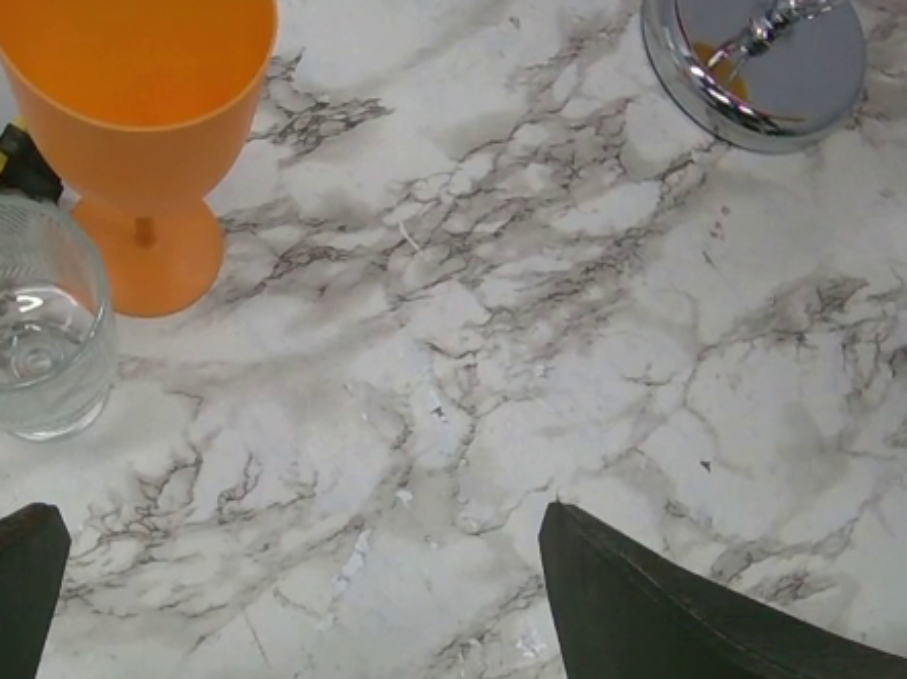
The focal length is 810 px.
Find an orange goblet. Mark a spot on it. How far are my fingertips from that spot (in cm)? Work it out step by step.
Where the fingertips would meet: at (302, 522), depth ≈ 14.9 cm
Orange goblet: at (134, 25), depth ≈ 28.3 cm
Ahead = object depth - fingertip depth = 28.3 - 14.9 = 13.4 cm
Right of the fingertips ≈ -6.6 cm
Down from the fingertips ≈ -15.9 cm
Total distance = sqrt(ahead^2 + right^2 + down^2) = sqrt(13.4^2 + (-6.6)^2 + (-15.9)^2) = 21.8 cm
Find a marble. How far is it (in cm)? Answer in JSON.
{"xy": [507, 292], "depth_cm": 43.0}
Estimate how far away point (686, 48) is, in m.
0.473
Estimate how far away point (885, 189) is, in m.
0.505
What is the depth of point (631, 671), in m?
0.105
